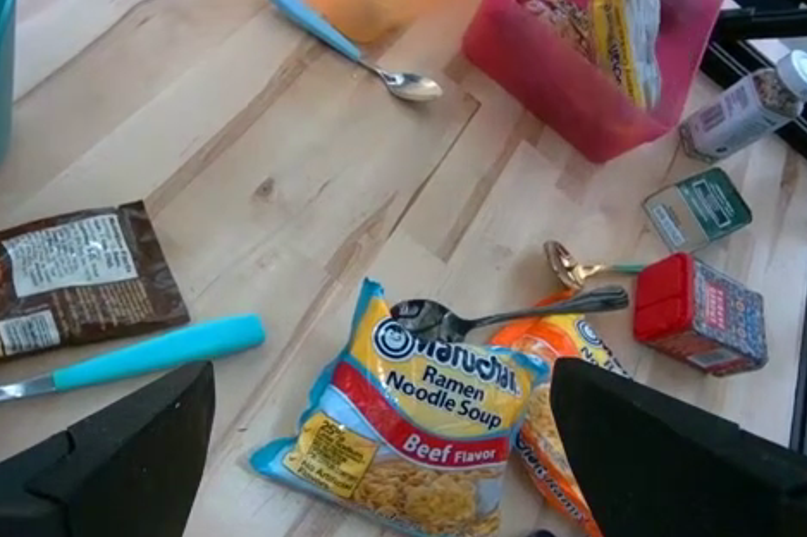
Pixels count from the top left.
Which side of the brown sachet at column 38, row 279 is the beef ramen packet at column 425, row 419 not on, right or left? left
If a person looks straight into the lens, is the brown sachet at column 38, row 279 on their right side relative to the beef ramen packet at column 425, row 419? yes
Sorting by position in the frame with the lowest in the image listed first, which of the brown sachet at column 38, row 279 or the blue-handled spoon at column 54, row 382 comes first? the blue-handled spoon
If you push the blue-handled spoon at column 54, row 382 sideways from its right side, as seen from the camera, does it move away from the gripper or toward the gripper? away from the gripper
